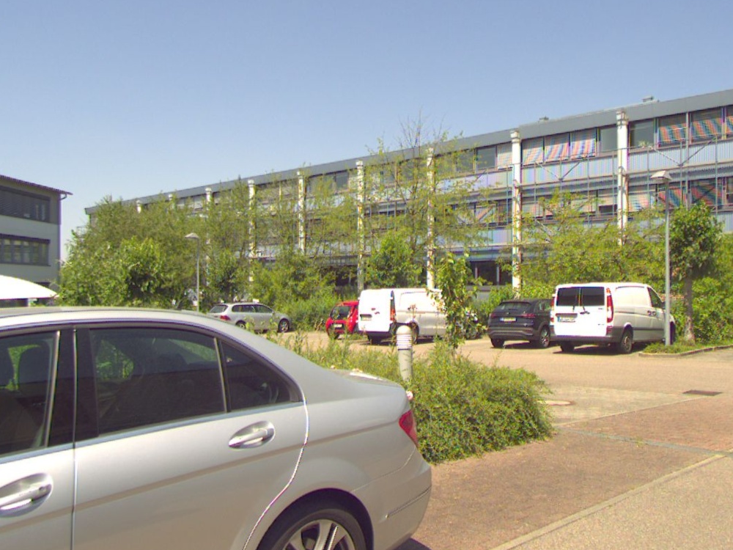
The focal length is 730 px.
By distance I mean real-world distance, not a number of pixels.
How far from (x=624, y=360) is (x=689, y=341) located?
13.7 ft

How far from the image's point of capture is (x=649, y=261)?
2610 cm

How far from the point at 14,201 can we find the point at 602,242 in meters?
41.2

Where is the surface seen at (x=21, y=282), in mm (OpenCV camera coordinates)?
(-12381, 278, 25453)

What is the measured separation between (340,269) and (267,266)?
574 centimetres

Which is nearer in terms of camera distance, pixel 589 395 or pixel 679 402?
pixel 679 402

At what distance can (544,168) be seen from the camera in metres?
39.8

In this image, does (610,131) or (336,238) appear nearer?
(610,131)

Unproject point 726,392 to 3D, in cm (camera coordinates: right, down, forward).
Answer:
(584, 185, 1220)

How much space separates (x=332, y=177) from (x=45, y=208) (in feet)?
77.0

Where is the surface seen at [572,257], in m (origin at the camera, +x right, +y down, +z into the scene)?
(7.78, -0.66, 28.22)

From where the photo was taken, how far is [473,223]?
39.4m

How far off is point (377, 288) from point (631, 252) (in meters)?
10.9

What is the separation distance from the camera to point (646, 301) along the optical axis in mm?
20830

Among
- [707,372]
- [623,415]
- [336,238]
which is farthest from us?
[336,238]

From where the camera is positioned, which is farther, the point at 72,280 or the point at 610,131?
the point at 610,131

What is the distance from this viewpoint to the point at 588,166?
125 feet

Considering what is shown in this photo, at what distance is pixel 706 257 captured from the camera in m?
20.2

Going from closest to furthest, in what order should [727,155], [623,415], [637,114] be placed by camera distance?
1. [623,415]
2. [727,155]
3. [637,114]

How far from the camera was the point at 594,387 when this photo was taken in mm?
13051

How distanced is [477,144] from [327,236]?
10768mm

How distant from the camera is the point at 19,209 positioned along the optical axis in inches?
2007

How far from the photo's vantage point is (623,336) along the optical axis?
19.6m
